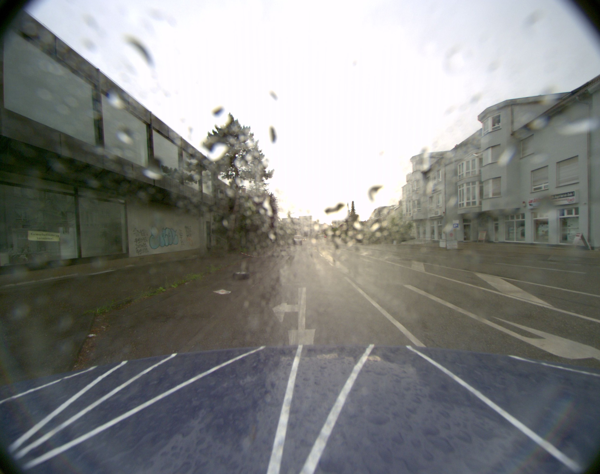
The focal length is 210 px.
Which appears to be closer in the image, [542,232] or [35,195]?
[35,195]

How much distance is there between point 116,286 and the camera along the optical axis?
6744mm

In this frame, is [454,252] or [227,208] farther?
[227,208]

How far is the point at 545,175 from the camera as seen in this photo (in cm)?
1547

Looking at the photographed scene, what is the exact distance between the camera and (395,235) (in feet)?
129

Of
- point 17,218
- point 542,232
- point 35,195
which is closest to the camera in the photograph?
point 17,218

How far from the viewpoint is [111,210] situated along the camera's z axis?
36.4 ft

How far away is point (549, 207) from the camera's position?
49.7 feet

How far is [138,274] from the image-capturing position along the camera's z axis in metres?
8.77

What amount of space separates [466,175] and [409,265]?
16714 millimetres

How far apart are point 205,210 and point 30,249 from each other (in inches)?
362

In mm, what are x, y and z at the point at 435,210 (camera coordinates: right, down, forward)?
(16768, -3528, 26205)

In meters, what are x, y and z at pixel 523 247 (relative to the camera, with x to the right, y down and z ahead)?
(17.17, 0.66, 16.31)

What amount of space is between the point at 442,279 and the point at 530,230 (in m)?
16.5

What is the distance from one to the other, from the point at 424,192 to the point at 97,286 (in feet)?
109

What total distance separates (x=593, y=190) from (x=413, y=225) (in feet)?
85.8

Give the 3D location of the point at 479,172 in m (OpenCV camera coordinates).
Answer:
(17.19, -6.45, 20.25)

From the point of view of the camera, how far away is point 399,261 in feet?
41.6

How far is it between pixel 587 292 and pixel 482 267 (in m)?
4.33

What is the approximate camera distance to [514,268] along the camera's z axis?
29.5 ft

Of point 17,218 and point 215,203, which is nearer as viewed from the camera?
point 17,218

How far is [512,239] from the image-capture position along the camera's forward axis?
755 inches

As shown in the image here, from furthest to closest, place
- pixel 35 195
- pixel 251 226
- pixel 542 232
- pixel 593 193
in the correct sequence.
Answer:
pixel 251 226 → pixel 542 232 → pixel 593 193 → pixel 35 195
